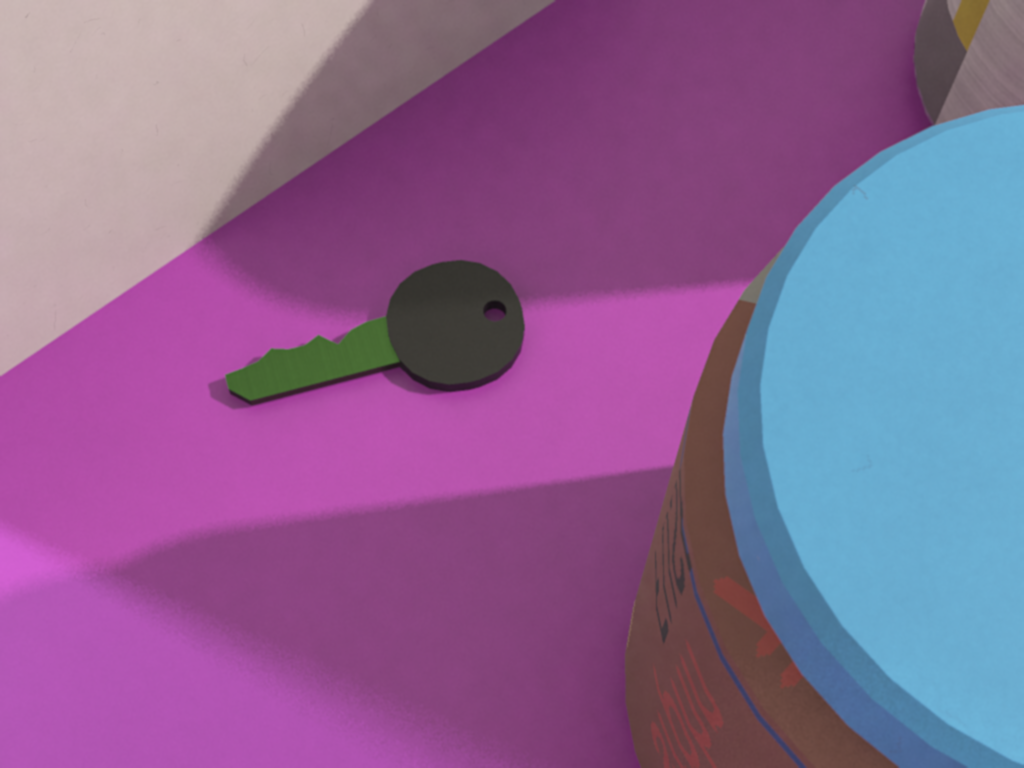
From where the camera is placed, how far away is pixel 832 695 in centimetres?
17.1

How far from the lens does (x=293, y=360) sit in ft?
0.945

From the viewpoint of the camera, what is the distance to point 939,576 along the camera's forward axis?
165mm

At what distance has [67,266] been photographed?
278 mm

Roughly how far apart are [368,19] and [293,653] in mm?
103

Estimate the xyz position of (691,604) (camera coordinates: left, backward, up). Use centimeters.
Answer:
(-2.0, -19.2, -2.4)

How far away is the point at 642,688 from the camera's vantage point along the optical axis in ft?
0.792

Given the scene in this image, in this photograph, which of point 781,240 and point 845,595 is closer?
point 845,595

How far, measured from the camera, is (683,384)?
29.1 cm

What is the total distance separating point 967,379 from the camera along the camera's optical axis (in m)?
0.174

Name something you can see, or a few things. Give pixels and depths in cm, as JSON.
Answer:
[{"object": "key", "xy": [408, 338], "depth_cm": 29.0}]

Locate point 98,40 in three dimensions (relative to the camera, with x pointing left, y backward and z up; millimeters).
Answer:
(57, -241, 48)

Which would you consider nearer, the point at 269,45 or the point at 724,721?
the point at 724,721

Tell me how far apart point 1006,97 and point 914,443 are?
0.131 m

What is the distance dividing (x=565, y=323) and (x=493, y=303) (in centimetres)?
1.3

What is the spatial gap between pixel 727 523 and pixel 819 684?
21mm

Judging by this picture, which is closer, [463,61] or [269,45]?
[269,45]

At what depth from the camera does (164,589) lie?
27.4 cm
